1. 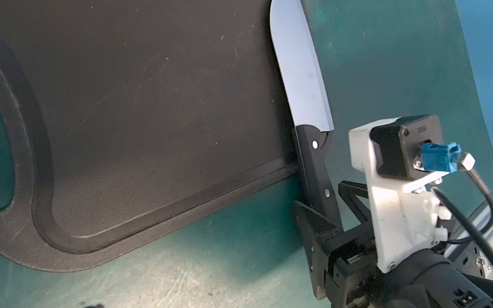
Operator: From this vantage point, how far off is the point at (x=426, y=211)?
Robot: Around 18.9 centimetres
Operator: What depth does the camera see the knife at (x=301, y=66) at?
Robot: Around 28.5 centimetres
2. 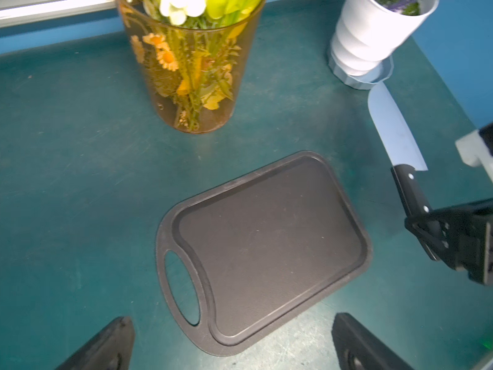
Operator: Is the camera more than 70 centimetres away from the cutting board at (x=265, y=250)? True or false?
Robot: False
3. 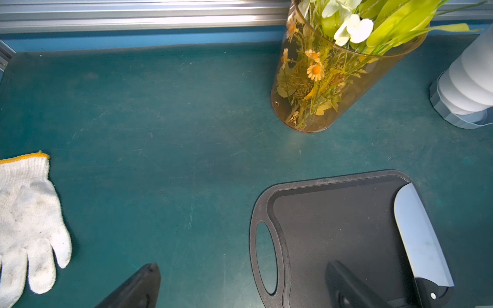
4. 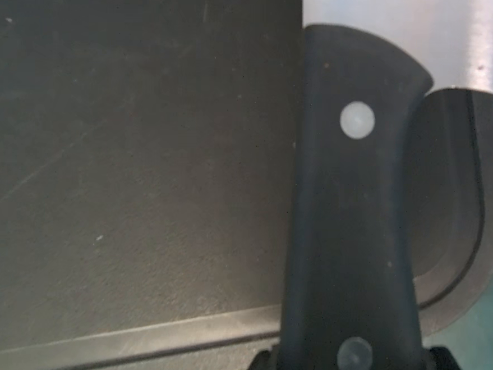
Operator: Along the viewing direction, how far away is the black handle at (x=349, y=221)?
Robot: Around 8.3 centimetres
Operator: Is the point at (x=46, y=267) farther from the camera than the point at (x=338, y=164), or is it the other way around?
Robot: The point at (x=46, y=267)
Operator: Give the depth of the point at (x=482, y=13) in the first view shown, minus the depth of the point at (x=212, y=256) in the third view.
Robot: 21.1 centimetres
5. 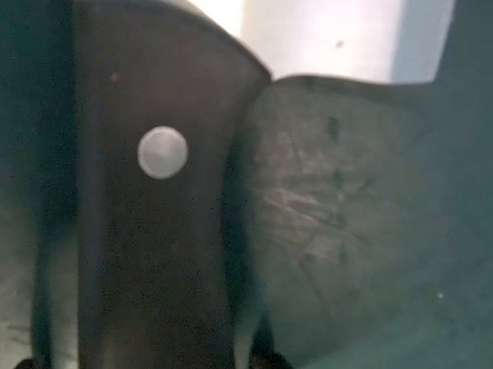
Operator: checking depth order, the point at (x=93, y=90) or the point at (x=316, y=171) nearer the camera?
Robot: The point at (x=93, y=90)
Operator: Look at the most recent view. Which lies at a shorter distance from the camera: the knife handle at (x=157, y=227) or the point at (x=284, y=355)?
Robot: The knife handle at (x=157, y=227)
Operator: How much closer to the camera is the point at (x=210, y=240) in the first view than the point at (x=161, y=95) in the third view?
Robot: 9.0 centimetres
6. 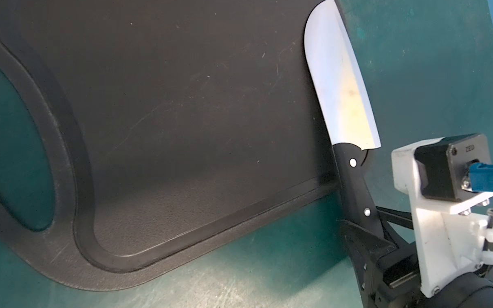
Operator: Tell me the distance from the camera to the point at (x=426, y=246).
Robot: Around 14.8 centimetres
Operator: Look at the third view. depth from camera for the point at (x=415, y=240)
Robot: Around 27.7 centimetres
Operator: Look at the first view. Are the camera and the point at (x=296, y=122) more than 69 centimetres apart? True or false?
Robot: False
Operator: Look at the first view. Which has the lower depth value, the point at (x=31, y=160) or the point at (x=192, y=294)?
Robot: The point at (x=31, y=160)
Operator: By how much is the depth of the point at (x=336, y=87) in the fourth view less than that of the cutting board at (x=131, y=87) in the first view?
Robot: 12.5 centimetres
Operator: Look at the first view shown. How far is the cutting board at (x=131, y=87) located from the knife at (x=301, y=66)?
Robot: Around 16.2 centimetres
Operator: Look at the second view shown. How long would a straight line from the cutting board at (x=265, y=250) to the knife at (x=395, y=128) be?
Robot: Around 27.0 centimetres
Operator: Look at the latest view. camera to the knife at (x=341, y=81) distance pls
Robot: Around 26.6 centimetres
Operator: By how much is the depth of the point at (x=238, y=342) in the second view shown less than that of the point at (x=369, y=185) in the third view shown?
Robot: 4.5 centimetres
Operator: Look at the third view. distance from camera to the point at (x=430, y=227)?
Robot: Around 28.3 centimetres
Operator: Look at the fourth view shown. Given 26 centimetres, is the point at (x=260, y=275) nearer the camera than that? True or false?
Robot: True
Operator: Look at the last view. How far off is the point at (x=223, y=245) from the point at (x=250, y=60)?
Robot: Around 14.7 centimetres
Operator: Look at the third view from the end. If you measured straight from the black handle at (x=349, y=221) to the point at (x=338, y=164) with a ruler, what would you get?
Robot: Around 1.3 centimetres
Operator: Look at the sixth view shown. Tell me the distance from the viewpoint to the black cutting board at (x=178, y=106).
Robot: Around 21.8 centimetres
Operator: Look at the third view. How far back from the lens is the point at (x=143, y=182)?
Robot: Around 28.4 centimetres
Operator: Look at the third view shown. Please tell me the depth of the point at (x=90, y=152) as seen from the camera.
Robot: Around 29.3 centimetres
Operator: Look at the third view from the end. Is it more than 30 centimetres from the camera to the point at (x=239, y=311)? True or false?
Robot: False
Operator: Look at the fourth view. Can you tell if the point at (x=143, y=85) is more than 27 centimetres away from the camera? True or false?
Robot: False
